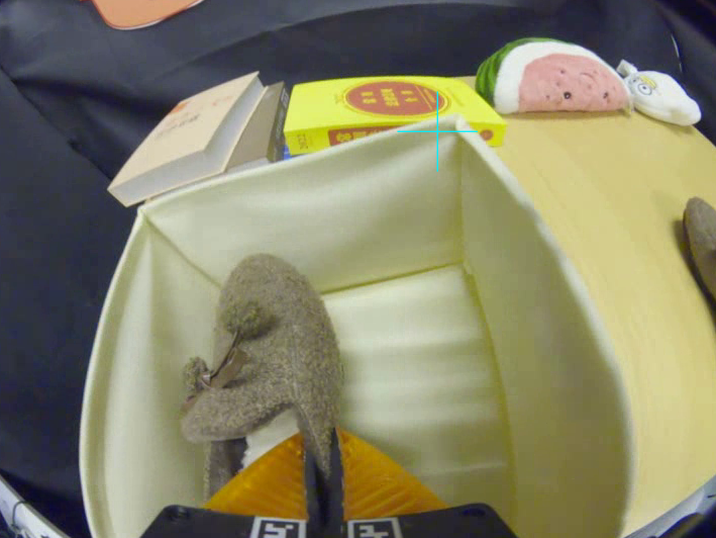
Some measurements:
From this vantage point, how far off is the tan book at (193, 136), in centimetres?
30.7 centimetres
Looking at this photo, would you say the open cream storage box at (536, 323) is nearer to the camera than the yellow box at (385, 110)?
yep
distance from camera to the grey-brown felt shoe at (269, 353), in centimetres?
13.7 centimetres
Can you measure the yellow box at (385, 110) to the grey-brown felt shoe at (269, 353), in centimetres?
33.6 centimetres
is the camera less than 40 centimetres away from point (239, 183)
yep
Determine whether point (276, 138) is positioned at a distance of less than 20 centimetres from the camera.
nope
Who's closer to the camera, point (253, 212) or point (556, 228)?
point (253, 212)
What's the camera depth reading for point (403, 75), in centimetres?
58.2 centimetres
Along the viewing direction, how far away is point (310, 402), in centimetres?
12.2 centimetres
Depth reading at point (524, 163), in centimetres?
33.6 centimetres
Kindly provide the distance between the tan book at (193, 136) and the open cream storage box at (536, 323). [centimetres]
37.7 centimetres
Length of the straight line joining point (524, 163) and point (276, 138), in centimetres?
30.1 centimetres
